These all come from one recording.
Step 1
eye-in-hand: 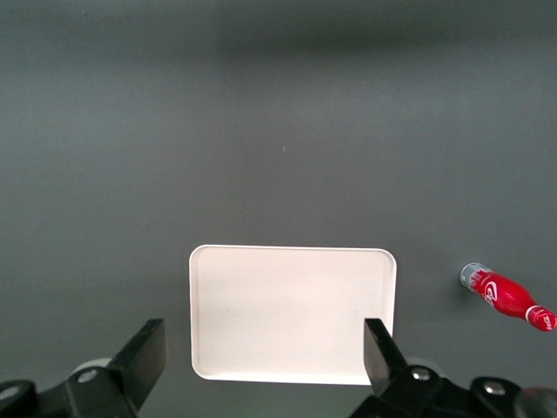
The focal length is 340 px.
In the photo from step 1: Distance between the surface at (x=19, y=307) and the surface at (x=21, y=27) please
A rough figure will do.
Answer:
51cm
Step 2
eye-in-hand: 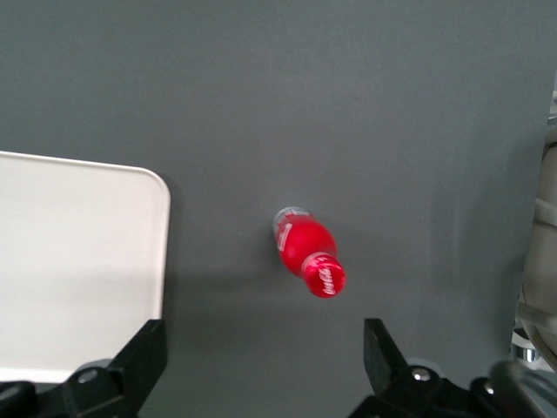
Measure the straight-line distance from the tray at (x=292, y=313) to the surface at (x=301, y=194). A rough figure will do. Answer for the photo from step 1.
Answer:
23cm
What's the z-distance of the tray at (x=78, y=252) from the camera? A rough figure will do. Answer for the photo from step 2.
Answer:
38cm
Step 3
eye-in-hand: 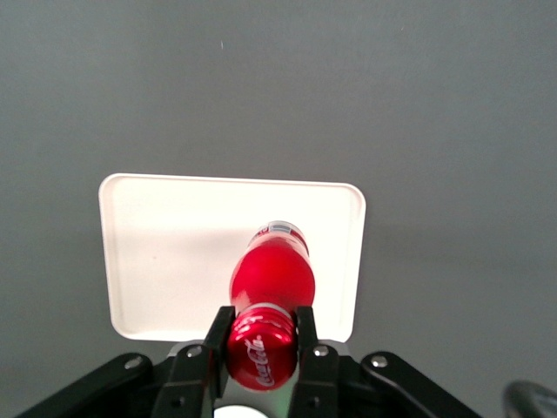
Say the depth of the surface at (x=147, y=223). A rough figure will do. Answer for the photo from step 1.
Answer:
62cm
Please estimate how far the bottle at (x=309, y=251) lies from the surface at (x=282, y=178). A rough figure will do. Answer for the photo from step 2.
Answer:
16cm
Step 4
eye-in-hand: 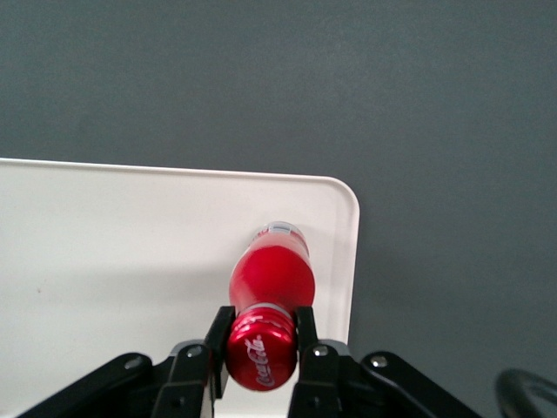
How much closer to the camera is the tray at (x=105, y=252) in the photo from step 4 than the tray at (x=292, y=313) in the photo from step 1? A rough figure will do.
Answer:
31cm
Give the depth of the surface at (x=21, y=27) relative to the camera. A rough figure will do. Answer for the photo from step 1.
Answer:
58cm
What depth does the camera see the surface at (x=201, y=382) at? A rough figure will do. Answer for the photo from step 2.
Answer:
42cm
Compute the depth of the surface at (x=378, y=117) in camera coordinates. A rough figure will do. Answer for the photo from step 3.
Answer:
46cm
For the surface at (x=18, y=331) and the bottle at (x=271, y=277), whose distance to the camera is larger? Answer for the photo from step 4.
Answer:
the surface at (x=18, y=331)
